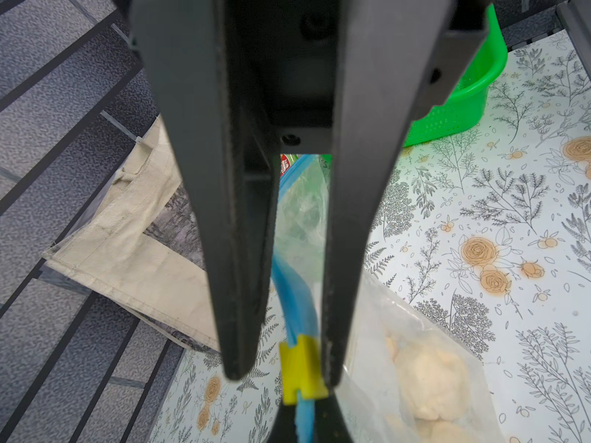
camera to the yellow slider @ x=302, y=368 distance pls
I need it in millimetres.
77 mm

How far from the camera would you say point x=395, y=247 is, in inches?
15.4 in

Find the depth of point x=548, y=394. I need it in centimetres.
22.3 cm

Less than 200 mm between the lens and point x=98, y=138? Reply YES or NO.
NO

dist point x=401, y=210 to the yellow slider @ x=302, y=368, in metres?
0.391 m

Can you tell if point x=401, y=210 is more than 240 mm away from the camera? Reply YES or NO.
YES

